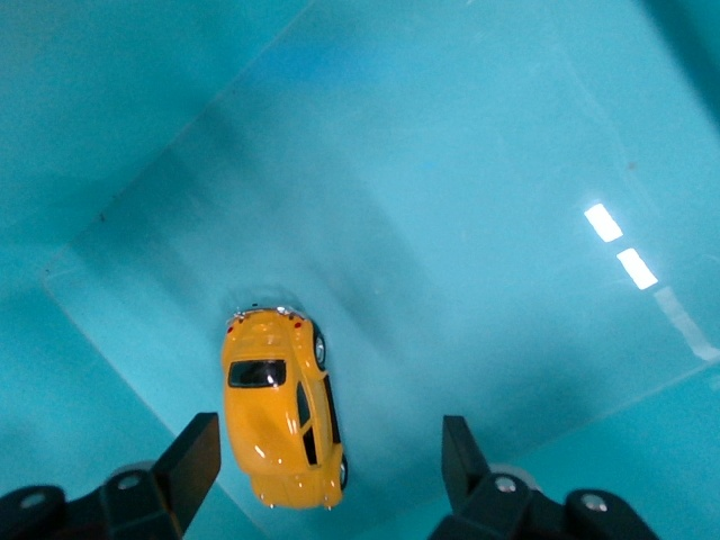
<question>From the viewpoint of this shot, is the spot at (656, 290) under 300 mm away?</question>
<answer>Yes</answer>
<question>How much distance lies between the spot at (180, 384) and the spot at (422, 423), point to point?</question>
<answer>128 mm</answer>
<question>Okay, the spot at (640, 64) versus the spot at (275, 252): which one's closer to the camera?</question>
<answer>The spot at (640, 64)</answer>
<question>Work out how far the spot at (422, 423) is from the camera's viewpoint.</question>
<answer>215 mm</answer>
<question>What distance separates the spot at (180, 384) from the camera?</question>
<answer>230 mm</answer>
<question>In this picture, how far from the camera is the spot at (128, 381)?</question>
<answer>234 mm</answer>
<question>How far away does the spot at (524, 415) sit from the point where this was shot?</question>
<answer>205 mm</answer>
